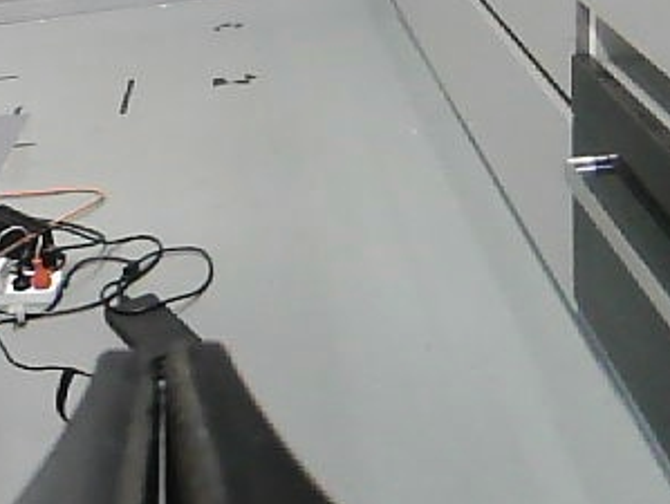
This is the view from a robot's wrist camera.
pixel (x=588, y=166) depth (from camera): 5 ft
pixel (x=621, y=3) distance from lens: 4 ft
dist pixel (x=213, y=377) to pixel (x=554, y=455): 5 ft
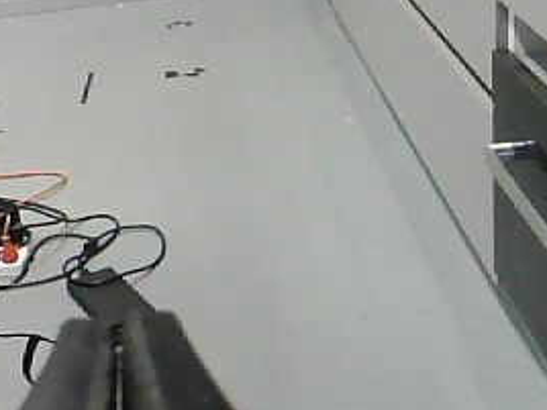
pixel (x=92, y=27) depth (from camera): 12 ft
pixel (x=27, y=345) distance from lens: 6 ft
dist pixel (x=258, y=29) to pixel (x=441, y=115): 5 ft
